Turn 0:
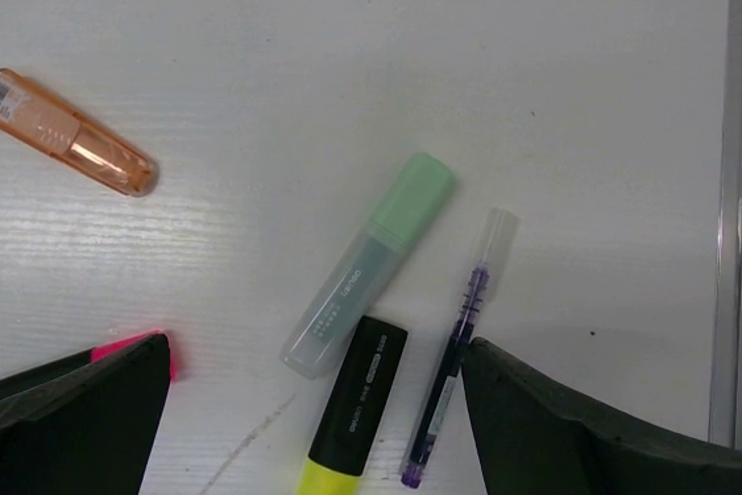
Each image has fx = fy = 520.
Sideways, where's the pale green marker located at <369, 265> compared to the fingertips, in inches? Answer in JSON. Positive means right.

{"right_in": 0.8}

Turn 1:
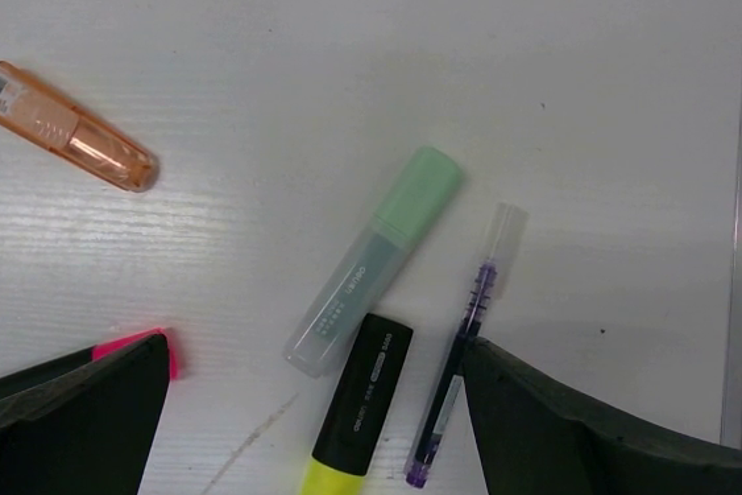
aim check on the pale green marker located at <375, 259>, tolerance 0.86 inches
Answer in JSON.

{"answer": false}

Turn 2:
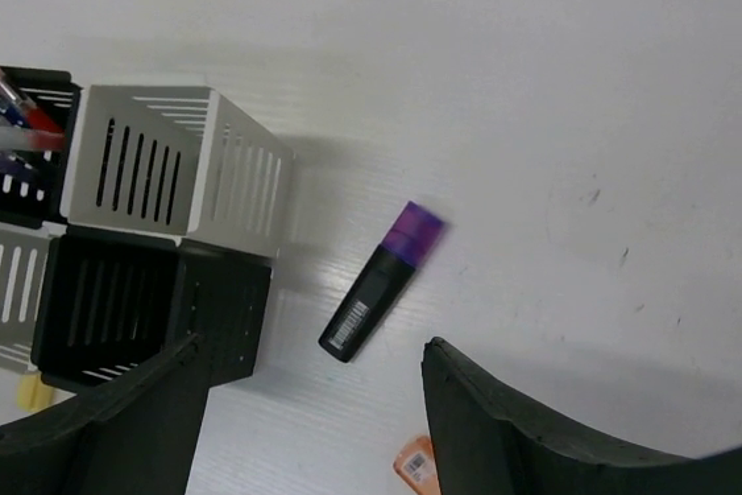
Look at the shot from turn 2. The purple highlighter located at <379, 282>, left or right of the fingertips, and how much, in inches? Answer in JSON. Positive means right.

{"right_in": 1.2}

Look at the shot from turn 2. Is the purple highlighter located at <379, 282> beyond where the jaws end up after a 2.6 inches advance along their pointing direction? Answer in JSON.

{"answer": true}

